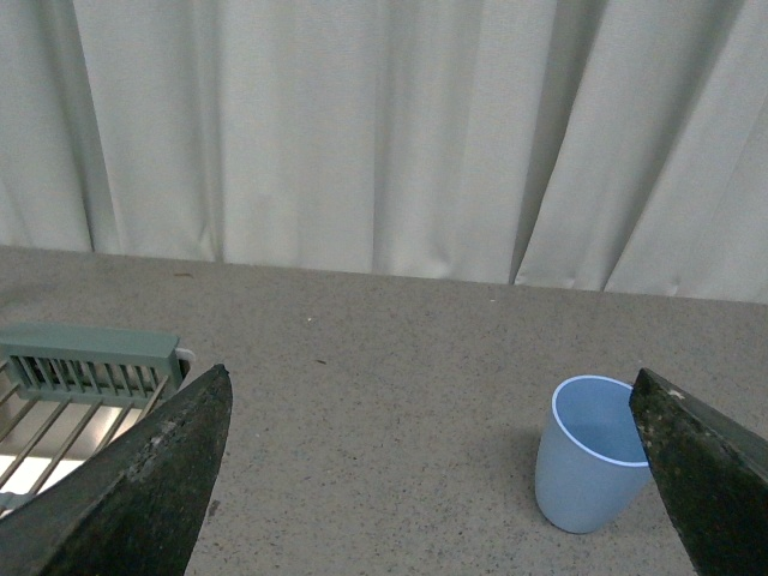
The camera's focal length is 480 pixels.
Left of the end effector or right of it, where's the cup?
right
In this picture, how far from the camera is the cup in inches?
12.0 inches
